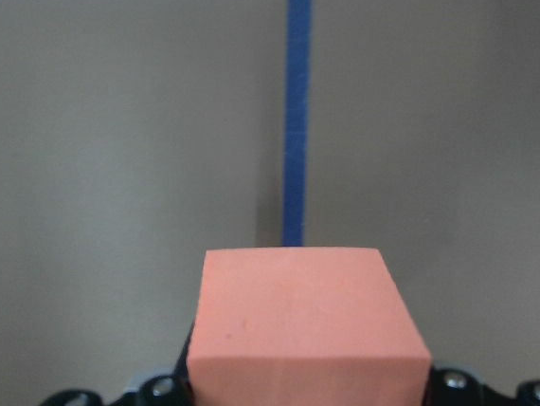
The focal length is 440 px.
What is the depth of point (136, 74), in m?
0.191
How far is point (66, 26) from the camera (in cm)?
18.8
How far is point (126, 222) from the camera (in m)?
0.205
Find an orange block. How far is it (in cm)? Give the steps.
Position in the image: (300, 325)
Edges: (194, 326), (414, 326)
Apparent size = 414 - 194 = 220 px
Actual size ~ 6.1 cm
Depth = focal length * actual size / apparent size = 440 * 6.1 / 220 = 12.2 cm
